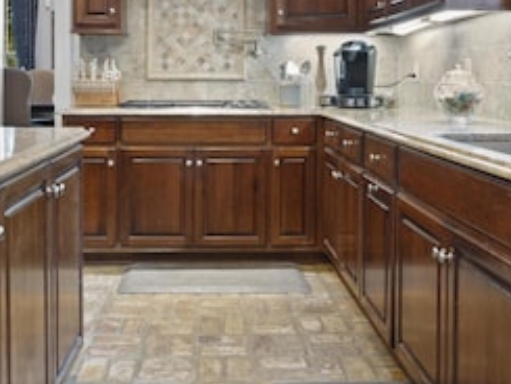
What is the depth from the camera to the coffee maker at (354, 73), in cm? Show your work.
Edges: (355, 39), (353, 108)
Actual span across the view ~ 40.1 cm
Apparent span = sqrt((355 - 353)**2 + (108 - 39)**2) = 69 px
Focal length ~ 680 px
Depth = focal length * actual span / apparent span = 680 * 40.1 / 69 = 395.2 cm
